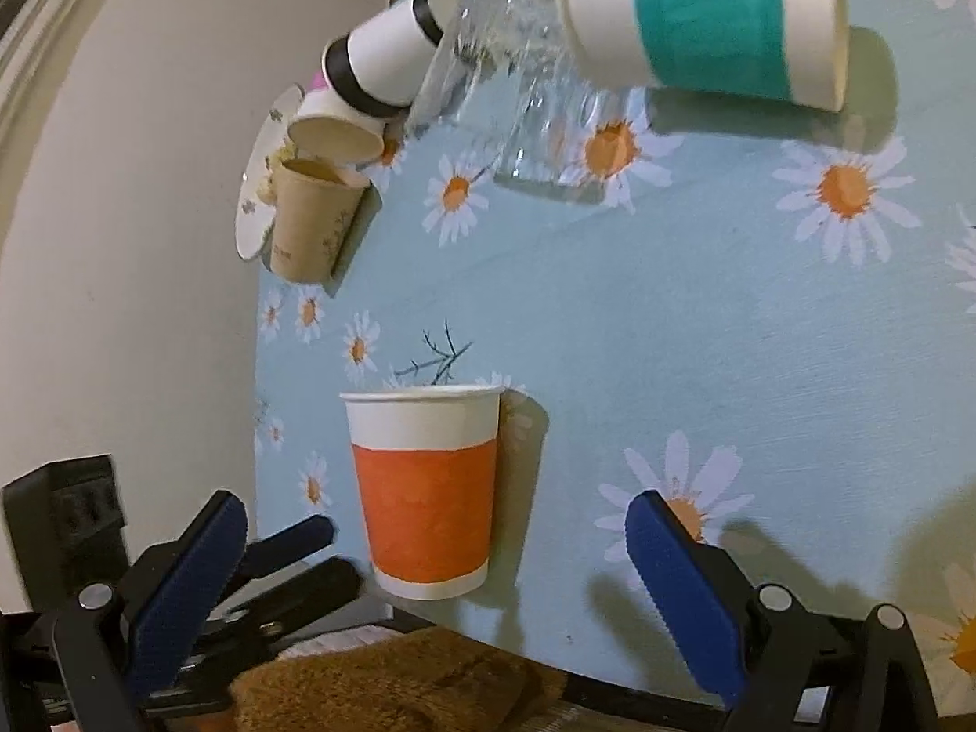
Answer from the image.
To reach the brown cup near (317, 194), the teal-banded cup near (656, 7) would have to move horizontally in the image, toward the left.
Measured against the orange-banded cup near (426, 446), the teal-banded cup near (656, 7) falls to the right in the image.
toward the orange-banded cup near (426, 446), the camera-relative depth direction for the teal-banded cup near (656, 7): farther
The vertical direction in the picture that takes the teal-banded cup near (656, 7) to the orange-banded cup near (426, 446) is down.
